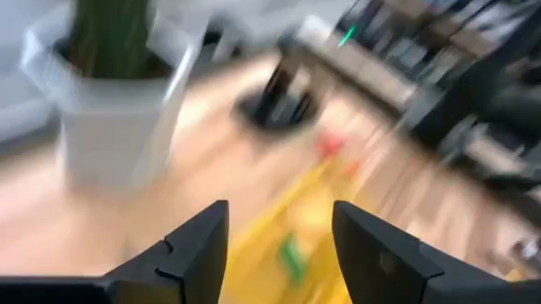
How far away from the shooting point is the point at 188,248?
6.8cm

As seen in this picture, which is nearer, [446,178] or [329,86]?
[446,178]

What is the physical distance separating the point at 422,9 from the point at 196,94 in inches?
52.66

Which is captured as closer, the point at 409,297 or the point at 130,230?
the point at 409,297

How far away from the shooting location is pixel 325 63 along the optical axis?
694mm

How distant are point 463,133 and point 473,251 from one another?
0.234 m

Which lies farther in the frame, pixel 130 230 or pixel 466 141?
pixel 466 141

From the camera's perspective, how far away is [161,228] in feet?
1.082

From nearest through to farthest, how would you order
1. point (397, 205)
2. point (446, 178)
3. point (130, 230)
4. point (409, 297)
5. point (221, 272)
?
point (409, 297) < point (221, 272) < point (130, 230) < point (397, 205) < point (446, 178)

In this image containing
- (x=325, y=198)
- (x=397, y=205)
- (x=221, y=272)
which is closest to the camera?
(x=221, y=272)

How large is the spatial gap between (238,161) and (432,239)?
1.003 feet

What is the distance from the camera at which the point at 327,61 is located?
0.696 metres

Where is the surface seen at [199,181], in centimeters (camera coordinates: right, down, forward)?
(-8.9, 3.7, 38.8)

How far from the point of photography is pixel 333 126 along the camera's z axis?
0.570 m

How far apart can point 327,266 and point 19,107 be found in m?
0.414

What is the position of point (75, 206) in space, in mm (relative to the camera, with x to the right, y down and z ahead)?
(-200, 55, 312)

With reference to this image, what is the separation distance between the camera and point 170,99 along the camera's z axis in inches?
11.03

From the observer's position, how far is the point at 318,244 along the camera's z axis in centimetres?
39.0

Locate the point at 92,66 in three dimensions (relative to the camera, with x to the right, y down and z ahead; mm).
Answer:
(-154, -74, 266)

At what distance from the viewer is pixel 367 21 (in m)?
1.731

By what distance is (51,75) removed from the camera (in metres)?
0.255

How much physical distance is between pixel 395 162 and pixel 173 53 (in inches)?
16.41

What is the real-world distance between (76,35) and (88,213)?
0.171 m
